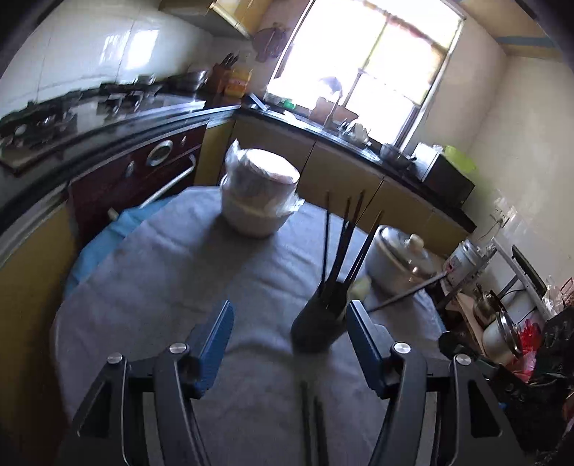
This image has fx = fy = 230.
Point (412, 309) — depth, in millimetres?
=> 505 millimetres
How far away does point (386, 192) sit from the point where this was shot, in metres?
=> 1.165 metres
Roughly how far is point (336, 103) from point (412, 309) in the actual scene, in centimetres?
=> 132.7 centimetres
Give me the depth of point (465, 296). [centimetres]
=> 78.3 centimetres
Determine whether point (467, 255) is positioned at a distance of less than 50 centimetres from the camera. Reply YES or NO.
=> NO
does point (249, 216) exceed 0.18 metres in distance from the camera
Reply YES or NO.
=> YES
